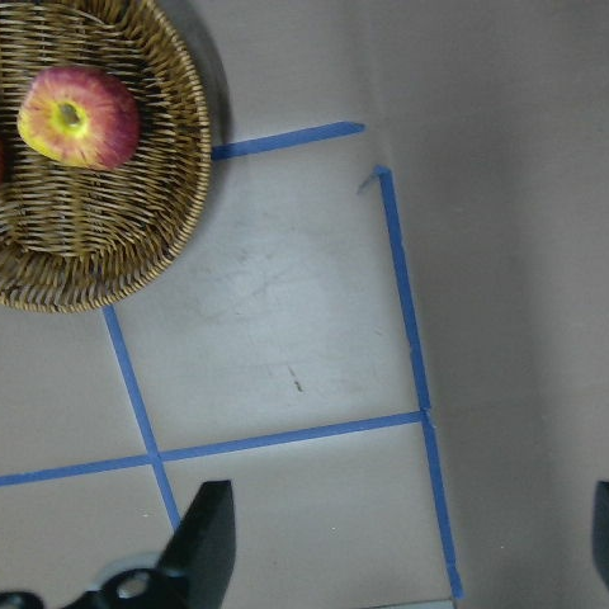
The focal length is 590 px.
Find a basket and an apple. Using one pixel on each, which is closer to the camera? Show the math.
Basket: pixel (67, 240), depth ~ 42.9 cm
Apple: pixel (79, 119), depth ~ 36.3 cm
Comparison: 36.3 < 42.9
Closer to the camera: apple
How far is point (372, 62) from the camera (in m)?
0.407
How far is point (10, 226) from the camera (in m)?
0.421
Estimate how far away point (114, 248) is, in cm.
42.3
